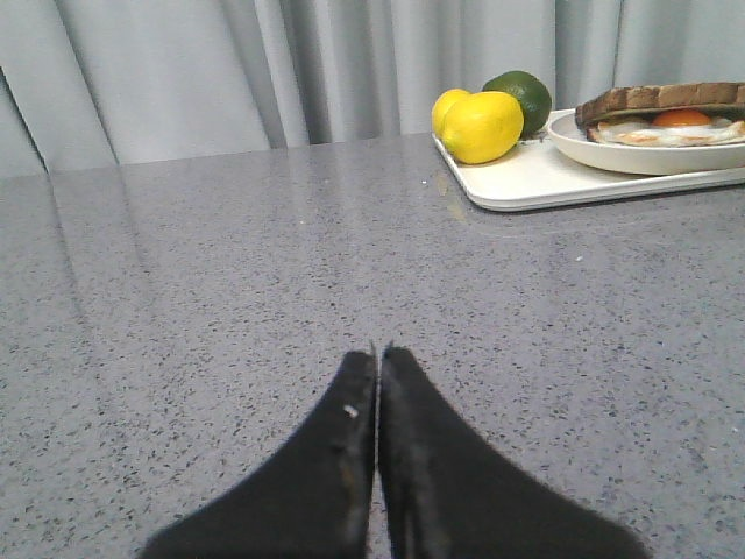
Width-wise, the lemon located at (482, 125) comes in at 7 cm.
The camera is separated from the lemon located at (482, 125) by 51 cm.
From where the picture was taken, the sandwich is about 48 cm away.
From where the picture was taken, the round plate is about 45 cm away.
